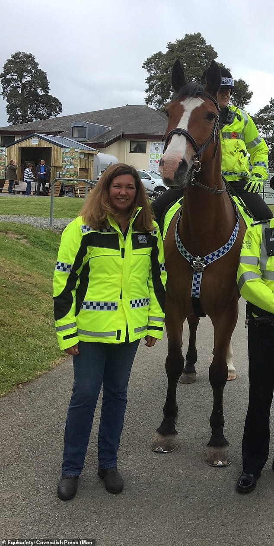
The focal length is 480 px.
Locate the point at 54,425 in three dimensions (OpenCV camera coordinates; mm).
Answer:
(-665, 1229, 3854)

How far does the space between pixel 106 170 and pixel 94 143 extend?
121 feet

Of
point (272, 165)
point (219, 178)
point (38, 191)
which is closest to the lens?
point (219, 178)

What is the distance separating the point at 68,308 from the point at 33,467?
1.21m

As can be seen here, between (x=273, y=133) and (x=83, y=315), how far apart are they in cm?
5408

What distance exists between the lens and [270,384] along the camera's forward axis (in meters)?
3.10

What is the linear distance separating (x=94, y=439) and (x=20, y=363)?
162cm

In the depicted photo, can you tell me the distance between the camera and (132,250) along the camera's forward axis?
9.86 feet

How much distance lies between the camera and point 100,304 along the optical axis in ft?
9.52

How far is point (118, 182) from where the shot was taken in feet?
9.85

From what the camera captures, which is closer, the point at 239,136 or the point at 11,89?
the point at 239,136

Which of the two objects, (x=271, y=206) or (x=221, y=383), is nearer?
(x=221, y=383)

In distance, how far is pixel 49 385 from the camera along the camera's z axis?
4645mm

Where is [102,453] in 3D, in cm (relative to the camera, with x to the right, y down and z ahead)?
(-23, 119, 315)

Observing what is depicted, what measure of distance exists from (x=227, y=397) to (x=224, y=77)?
2.94 m

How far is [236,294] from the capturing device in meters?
3.70

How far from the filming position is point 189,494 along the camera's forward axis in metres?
3.04

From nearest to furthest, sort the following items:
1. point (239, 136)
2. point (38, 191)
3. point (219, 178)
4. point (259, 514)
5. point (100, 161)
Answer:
point (259, 514) → point (219, 178) → point (239, 136) → point (38, 191) → point (100, 161)

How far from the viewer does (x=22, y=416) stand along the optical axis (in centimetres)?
395

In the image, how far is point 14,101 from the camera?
7044 cm

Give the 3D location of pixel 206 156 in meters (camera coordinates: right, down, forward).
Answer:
(0.47, -0.79, 3.22)

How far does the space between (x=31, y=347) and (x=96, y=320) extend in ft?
9.42
